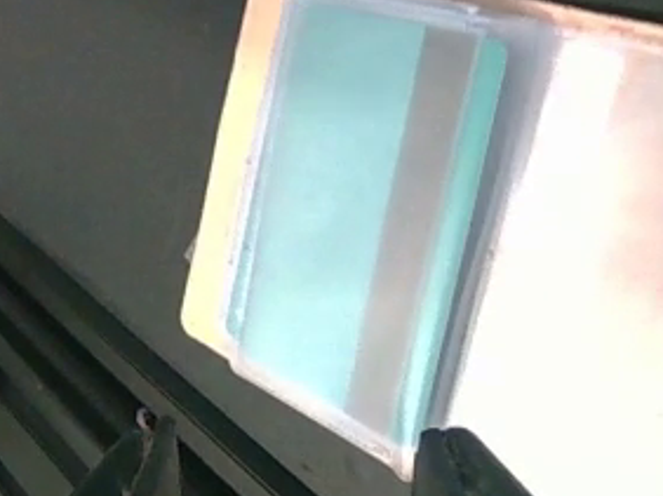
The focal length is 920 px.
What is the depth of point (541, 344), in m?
0.17
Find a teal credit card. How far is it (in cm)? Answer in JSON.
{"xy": [386, 85], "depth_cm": 19.5}
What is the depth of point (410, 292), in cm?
19.1
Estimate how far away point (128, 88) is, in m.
0.28
